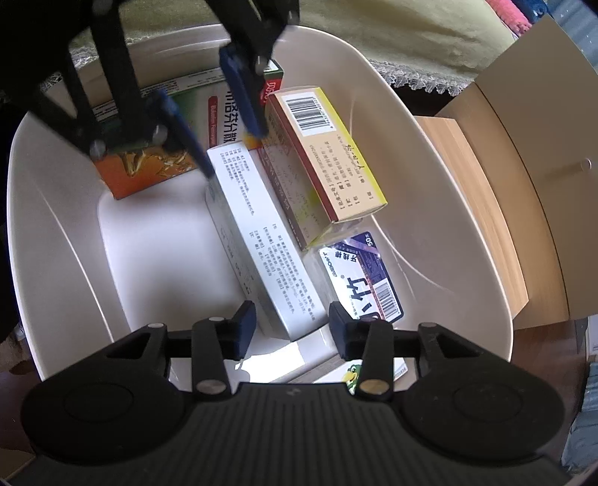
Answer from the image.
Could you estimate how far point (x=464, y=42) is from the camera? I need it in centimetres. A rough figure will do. 38 cm.
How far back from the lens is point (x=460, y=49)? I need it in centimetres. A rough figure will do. 41 cm.
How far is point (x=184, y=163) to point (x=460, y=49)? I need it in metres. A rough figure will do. 0.60 m.
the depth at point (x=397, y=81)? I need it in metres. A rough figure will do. 0.49 m.
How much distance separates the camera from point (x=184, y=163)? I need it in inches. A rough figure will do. 9 in.
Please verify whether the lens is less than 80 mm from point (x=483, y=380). Yes.
